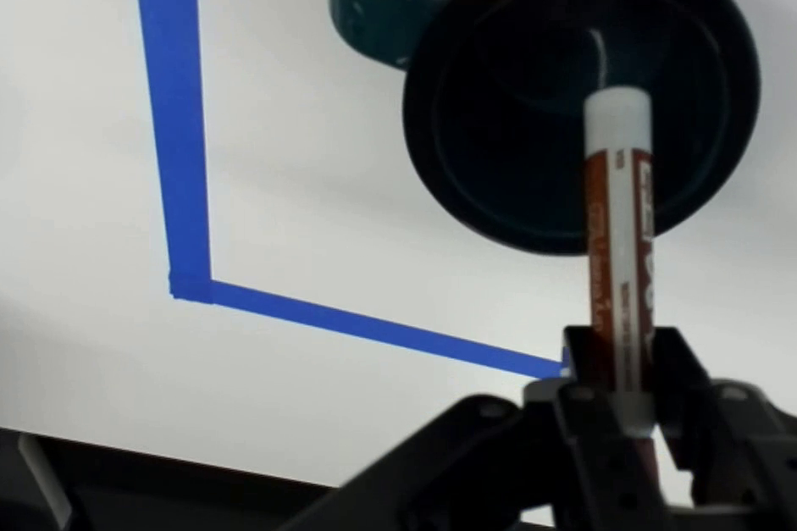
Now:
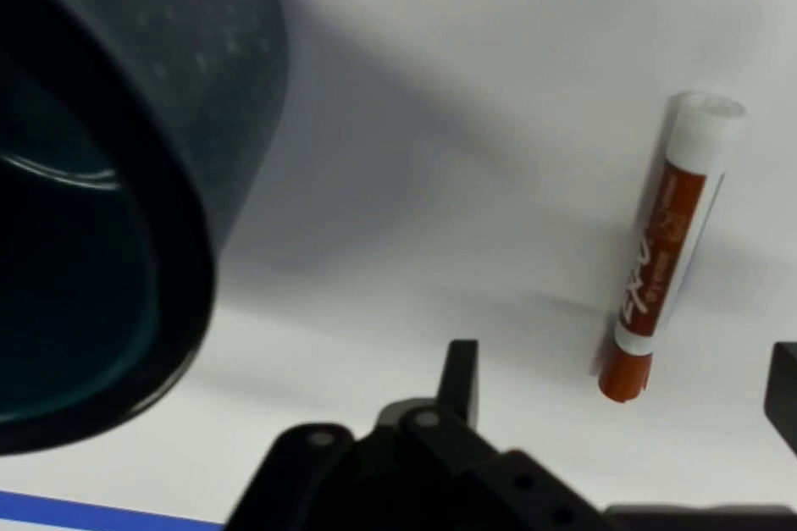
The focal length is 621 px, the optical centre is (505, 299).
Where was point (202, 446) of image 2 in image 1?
[547, 297]
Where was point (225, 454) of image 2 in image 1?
[561, 304]
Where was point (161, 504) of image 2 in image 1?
[506, 341]
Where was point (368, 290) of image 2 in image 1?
hidden
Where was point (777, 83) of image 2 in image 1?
out of view
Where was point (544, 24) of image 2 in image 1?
out of view
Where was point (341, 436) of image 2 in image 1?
on the gripper
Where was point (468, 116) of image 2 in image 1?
out of view
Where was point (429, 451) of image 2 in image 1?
on the gripper
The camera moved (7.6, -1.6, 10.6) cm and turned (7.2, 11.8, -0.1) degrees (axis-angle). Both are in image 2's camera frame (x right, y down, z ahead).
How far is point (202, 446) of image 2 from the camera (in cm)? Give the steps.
Same point in image 1: (547, 297)
Lens distortion: small
Corrected for the turn = (547, 297) rotated by (-7.2, -11.8, 0.1) degrees = (418, 376)
Disparity in x = 418 - 202 = 216 px
Pixels from centre = 418 - 505 = -87 px
Depth = (focal length * move right - pixels from centre * move ahead) / disparity = (621 * 7.6 - (-87) * 10.6) / 216 = (4719.6 - (-922.2)) / 216 = 5641.8 / 216 = 26.1 cm
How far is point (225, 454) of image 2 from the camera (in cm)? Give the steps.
Same point in image 1: (561, 304)
Lens distortion: small
Corrected for the turn = (561, 304) rotated by (-7.2, -11.8, 0.1) degrees = (432, 383)
Disparity in x = 432 - 225 = 207 px
Pixels from centre = 432 - 505 = -73 px
Depth = (focal length * move right - pixels from centre * move ahead) / disparity = (621 * 7.6 - (-73) * 10.6) / 207 = (4719.6 - (-773.8)) / 207 = 5493.4 / 207 = 26.5 cm
